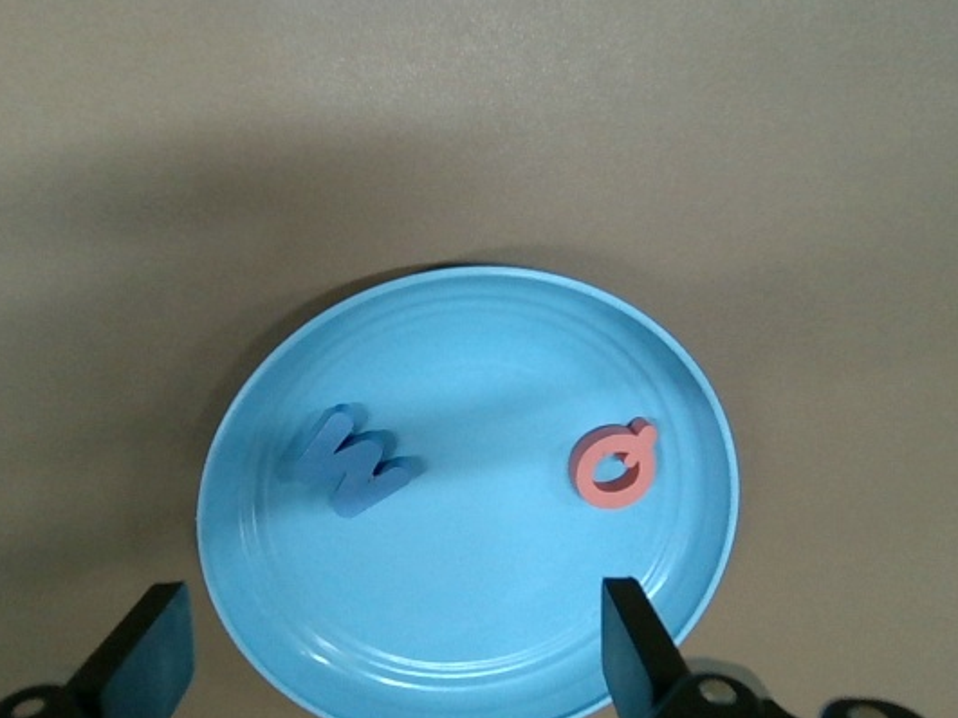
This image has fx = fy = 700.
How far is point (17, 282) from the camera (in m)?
0.24
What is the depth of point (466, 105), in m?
0.23
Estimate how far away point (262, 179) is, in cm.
23.6
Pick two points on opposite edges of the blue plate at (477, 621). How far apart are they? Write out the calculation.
Physical span ≈ 19.5 cm
Edge pixels: (262, 674), (670, 335)
Apparent span = sqrt((670 - 262)^2 + (674 - 335)^2) = 530 px
